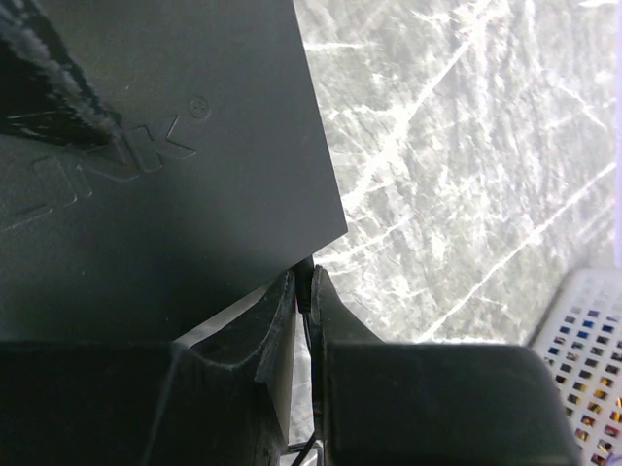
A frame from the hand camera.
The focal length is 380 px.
true distance the point at [372, 256] to the point at [227, 348]: 0.12m
the point at [372, 256] depth from viewpoint: 0.18m
depth of the point at [442, 52]: 0.18m
nearest pick (the point at [227, 348], the point at [473, 393]): the point at [473, 393]
